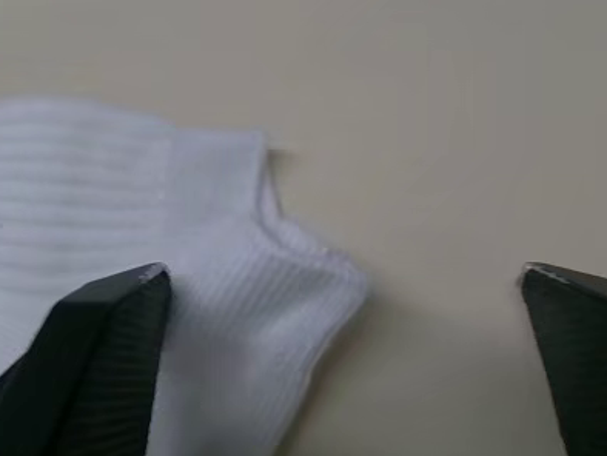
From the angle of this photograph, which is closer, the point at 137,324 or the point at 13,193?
the point at 137,324

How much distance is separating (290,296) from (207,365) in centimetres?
1.8

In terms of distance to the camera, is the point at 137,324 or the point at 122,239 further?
the point at 122,239

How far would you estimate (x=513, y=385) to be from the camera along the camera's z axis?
3.87 inches

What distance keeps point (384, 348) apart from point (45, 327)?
55mm

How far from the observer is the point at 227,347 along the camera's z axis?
0.328ft

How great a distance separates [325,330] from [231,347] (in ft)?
0.052

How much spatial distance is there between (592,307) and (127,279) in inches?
2.54

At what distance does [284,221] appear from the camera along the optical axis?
115 millimetres

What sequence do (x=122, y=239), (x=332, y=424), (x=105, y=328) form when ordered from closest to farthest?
(x=105, y=328) < (x=332, y=424) < (x=122, y=239)

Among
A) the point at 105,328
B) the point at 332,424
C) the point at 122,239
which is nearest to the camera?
the point at 105,328

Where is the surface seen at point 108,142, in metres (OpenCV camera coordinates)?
(-0.043, -0.019, 0.134)

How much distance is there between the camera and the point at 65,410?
6.2 cm

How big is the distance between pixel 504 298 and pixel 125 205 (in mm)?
77

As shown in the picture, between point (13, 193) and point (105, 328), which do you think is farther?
point (13, 193)

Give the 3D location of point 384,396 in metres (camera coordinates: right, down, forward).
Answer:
(0.013, 0.027, 0.098)

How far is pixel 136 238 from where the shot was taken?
0.122m

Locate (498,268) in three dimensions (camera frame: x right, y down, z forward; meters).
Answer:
(0.036, 0.008, 0.111)

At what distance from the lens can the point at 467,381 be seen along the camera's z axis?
0.099 metres

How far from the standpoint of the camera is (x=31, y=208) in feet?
0.427

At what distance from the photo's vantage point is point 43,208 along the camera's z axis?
5.09 inches

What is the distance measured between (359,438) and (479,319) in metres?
0.030

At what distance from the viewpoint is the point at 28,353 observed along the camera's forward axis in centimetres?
6.7
